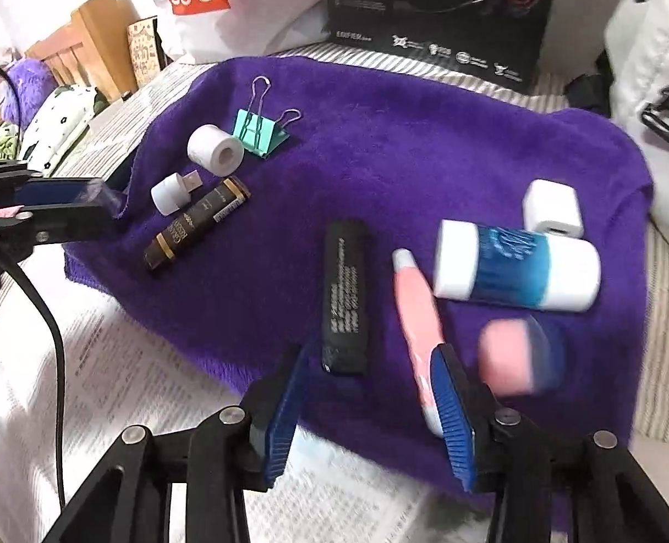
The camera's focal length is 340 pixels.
<question>What depth does the camera see the black bar located at [345, 298] at?
(A) 10.5 inches
(B) 3.5 inches
(C) 2.0 inches
(D) 6.0 inches</question>
<answer>D</answer>
<question>Please give distance of the blue-and-white bottle located at [515, 266] from the towel located at [418, 166].
(A) 6.7 inches
(B) 4.0 inches
(C) 2.3 inches</question>
<answer>B</answer>
<question>Based on this photo, what's the distance between the black bar located at [345, 298] and the pink tube located at [415, 321]?
(A) 0.6 inches
(B) 2.8 inches
(C) 1.3 inches
(D) 6.0 inches</question>
<answer>C</answer>
<question>how far away is the pink tube located at [415, 321] from the camera in this shot
(A) 1.4 inches
(B) 0.7 inches
(C) 5.7 inches
(D) 2.8 inches</question>
<answer>C</answer>
<question>How far would I have to move to get from the white charger located at [553, 208] to the blurred pink-lidded jar located at [519, 350] in a straight line?
(A) 3.0 inches
(B) 6.1 inches</question>
<answer>A</answer>
<question>Please verify whether the lens is less than 3 inches from the blue-and-white bottle located at [515, 266].
(A) Yes
(B) No</question>
<answer>B</answer>
<question>Between the towel located at [418, 166] and the blurred pink-lidded jar located at [519, 350], what's closest to the camera?
(A) the towel
(B) the blurred pink-lidded jar</question>
<answer>B</answer>
<question>Any idea how far the spot at pixel [323, 423] is from the spot at pixel [275, 40]?
(A) 24.7 inches
(B) 79.0 inches
(C) 13.8 inches
(D) 44.2 inches</question>
<answer>C</answer>
